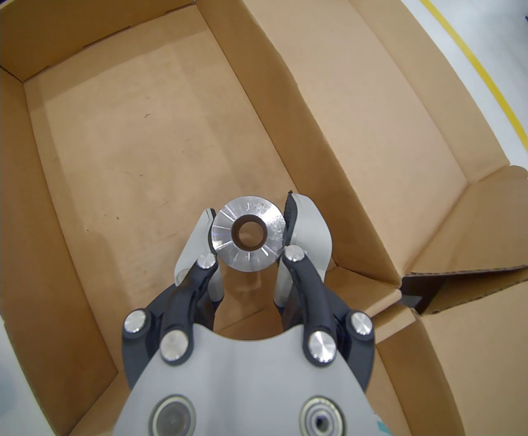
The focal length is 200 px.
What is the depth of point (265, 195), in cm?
17.2
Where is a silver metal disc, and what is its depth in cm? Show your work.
Pixel: (241, 211)
Edges: (243, 271), (251, 196)
Span in pixels = sqrt((251 - 243)^2 + (271 - 196)^2) = 75 px
True span ≈ 4.1 cm
Distance = focal length * true span / span in pixels = 200 * 4.1 / 75 = 10.9 cm
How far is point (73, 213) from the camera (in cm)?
16.5
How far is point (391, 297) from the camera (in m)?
0.100
